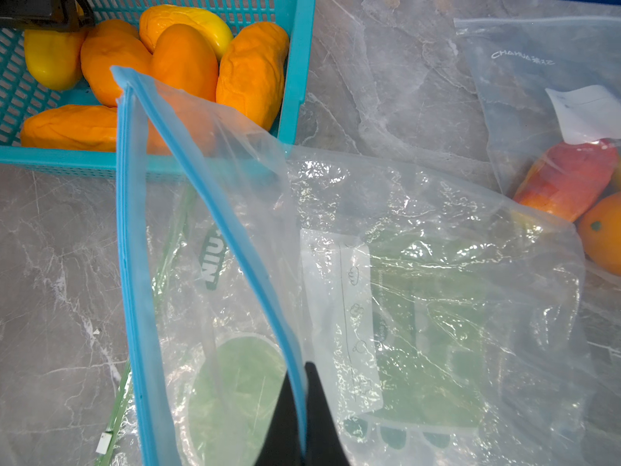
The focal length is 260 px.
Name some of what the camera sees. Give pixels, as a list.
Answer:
- clear zip-top bag (380, 242)

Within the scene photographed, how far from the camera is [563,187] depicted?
0.785 ft

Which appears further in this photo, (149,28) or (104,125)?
(149,28)

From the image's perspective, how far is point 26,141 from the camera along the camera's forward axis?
24.6cm

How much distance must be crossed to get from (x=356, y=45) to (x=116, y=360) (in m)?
0.443

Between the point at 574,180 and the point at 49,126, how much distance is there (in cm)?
49.0

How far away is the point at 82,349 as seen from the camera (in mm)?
258

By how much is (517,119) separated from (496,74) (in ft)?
0.208

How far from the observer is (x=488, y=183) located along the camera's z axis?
0.957 feet

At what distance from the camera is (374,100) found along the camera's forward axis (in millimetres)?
323

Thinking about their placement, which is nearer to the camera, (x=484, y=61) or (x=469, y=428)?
(x=469, y=428)

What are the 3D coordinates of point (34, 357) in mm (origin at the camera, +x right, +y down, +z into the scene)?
(-280, 118, 257)

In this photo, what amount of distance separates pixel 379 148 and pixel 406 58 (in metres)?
0.131

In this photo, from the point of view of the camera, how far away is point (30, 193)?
303 millimetres

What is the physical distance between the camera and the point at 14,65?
276 millimetres

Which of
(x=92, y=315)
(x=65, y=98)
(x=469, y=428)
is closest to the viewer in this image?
(x=469, y=428)

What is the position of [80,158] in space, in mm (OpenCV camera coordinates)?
(-176, -53, 193)

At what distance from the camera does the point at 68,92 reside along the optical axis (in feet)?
1.073
